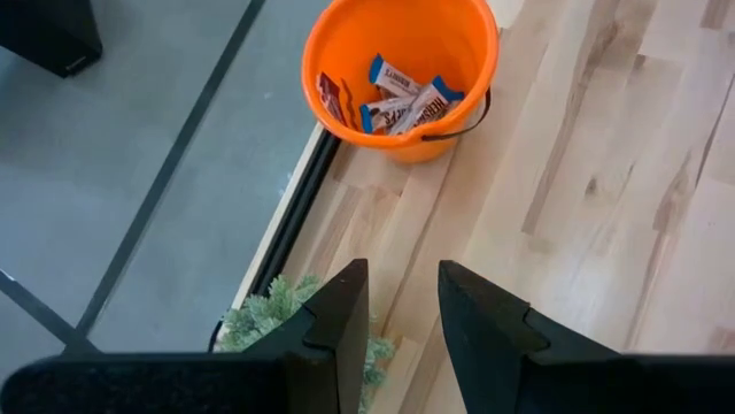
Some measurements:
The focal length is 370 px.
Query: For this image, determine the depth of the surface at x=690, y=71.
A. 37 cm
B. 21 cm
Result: A. 37 cm
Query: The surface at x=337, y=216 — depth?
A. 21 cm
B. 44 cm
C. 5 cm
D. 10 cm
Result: B. 44 cm
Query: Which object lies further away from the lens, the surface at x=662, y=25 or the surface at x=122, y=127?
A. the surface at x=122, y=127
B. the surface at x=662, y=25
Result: A. the surface at x=122, y=127
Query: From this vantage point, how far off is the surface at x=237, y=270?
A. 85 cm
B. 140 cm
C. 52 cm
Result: B. 140 cm
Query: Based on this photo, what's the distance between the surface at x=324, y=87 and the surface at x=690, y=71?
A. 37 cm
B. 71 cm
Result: A. 37 cm
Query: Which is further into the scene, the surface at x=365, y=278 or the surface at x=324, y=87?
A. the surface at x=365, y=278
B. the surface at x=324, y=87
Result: B. the surface at x=324, y=87
